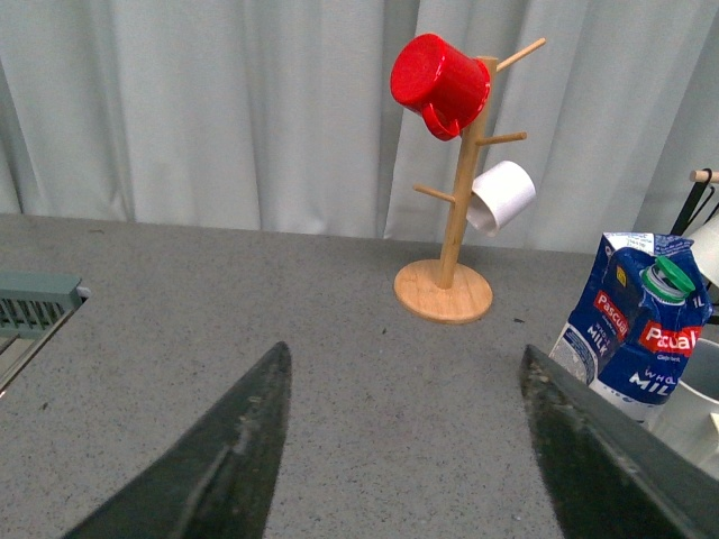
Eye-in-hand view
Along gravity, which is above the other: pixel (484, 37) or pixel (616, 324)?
Pixel (484, 37)

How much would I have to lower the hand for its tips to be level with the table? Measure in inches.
11.0 inches

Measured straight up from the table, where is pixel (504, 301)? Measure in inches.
0.0 inches

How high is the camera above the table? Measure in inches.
13.8 inches

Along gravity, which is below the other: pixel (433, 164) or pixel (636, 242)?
Pixel (433, 164)

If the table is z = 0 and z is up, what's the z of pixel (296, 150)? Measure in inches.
5.2 inches

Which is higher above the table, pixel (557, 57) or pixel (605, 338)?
Pixel (557, 57)

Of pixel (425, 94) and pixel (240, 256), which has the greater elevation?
Pixel (425, 94)

